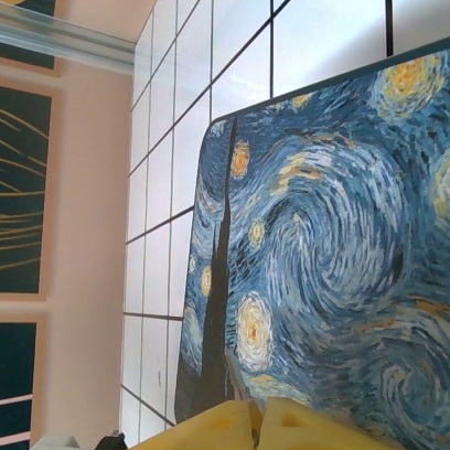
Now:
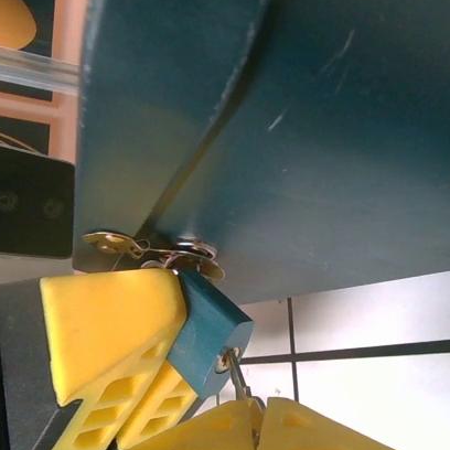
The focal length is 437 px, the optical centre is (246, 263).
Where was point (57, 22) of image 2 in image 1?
out of view
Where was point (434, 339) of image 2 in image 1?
out of view
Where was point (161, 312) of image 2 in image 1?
out of view
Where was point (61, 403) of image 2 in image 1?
out of view
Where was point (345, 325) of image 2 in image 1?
out of view
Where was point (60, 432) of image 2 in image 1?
out of view
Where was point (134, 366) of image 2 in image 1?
out of view
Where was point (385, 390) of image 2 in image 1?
out of view
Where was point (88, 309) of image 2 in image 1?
out of view
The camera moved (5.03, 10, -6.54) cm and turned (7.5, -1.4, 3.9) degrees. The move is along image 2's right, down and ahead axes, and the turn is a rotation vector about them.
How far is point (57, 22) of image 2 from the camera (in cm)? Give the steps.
In image 1: out of view, so can't triangulate
Estimated depth ≈ 68.7 cm
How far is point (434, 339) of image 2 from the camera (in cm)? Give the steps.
In image 1: out of view, so can't triangulate
Estimated depth ≈ 13.8 cm
